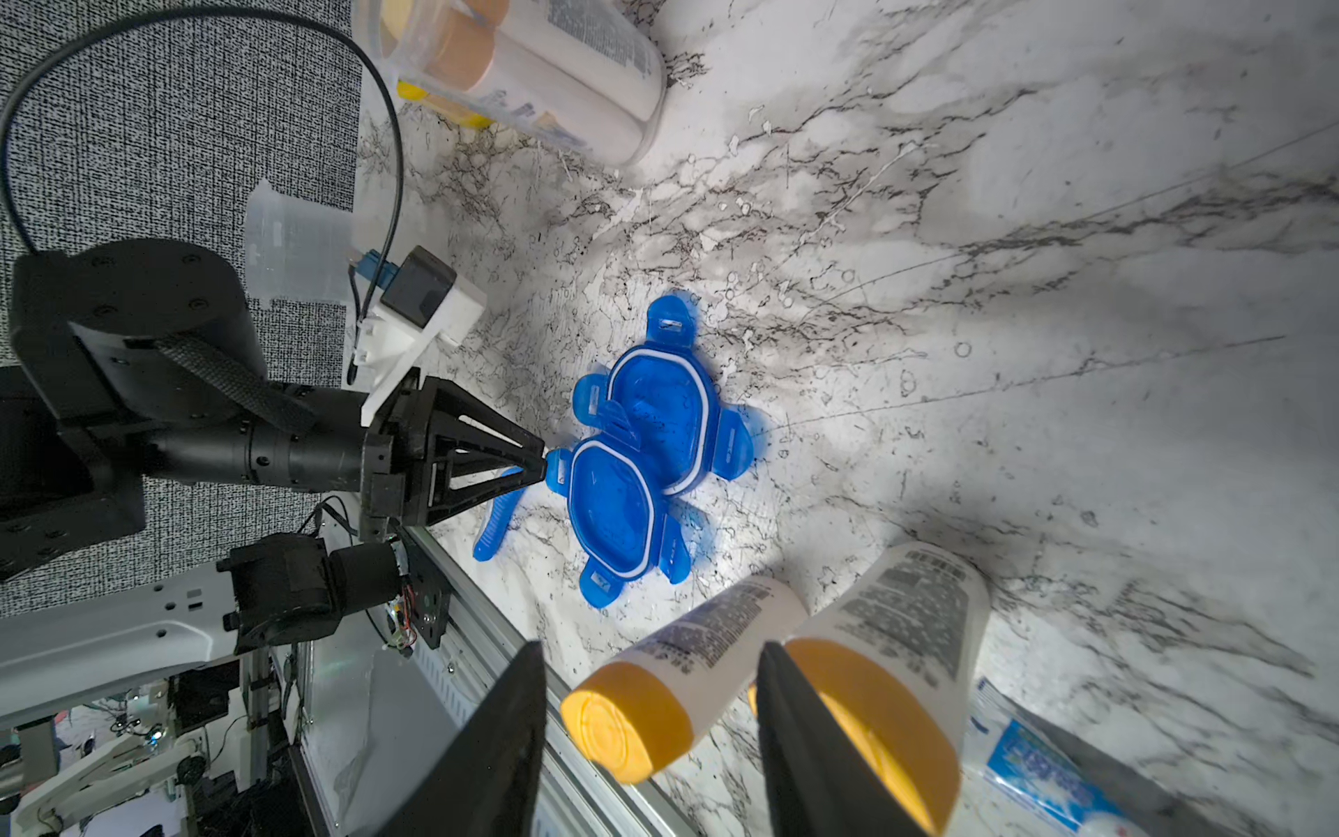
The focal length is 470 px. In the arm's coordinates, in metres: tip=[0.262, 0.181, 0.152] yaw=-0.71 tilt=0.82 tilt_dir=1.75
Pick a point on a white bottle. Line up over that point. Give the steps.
White bottle: at (653, 699)
Going straight down, the gripper lands at: (864, 534)
Error right in the picture ≈ -0.032 m
Error up in the picture ≈ -0.033 m
Picture right, in the arm's axes = (cos(yaw), sin(yaw)) = (cos(-0.71), sin(-0.71)) = (0.758, -0.652)
Picture up, in the arm's axes = (-sin(yaw), cos(yaw)) = (0.652, 0.758)
Move = error right * picture right + error up * picture up = -0.032 * (0.758, -0.652) + (-0.033) * (0.652, 0.758) = (-0.046, -0.004) m
Goal = tip + move = (0.262, 0.181) + (-0.046, -0.004) = (0.216, 0.177) m
Length of the move = sqrt((-0.046)^2 + (-0.004)^2) = 0.046 m
Lined up already (within 0.02 m)? 0.046 >= 0.02, so no
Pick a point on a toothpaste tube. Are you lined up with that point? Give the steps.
Toothpaste tube: at (1011, 754)
Going straight down, the gripper lands at: (864, 534)
Error right in the picture ≈ 0.051 m
Error up in the picture ≈ -0.060 m
Picture right, in the arm's axes = (cos(yaw), sin(yaw)) = (cos(-0.71), sin(-0.71)) = (0.758, -0.652)
Picture up, in the arm's axes = (-sin(yaw), cos(yaw)) = (0.652, 0.758)
Move = error right * picture right + error up * picture up = 0.051 * (0.758, -0.652) + (-0.060) * (0.652, 0.758) = (0.000, -0.079) m
Goal = tip + move = (0.262, 0.181) + (0.000, -0.079) = (0.262, 0.102) m
Length of the move = sqrt(0.000^2 + (-0.079)^2) = 0.079 m
Lined up (within 0.02 m)? 0.079 >= 0.02, so no
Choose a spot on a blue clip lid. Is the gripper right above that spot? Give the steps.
Blue clip lid: at (694, 437)
Going straight down, the gripper lands at: (864, 534)
Error right in the picture ≈ -0.085 m
Error up in the picture ≈ 0.038 m
Picture right, in the arm's axes = (cos(yaw), sin(yaw)) = (cos(-0.71), sin(-0.71)) = (0.758, -0.652)
Picture up, in the arm's axes = (-sin(yaw), cos(yaw)) = (0.652, 0.758)
Move = error right * picture right + error up * picture up = -0.085 * (0.758, -0.652) + 0.038 * (0.652, 0.758) = (-0.040, 0.084) m
Goal = tip + move = (0.262, 0.181) + (-0.040, 0.084) = (0.222, 0.265) m
Length of the move = sqrt((-0.040)^2 + 0.084^2) = 0.093 m
Lined up (within 0.02 m)? 0.093 >= 0.02, so no
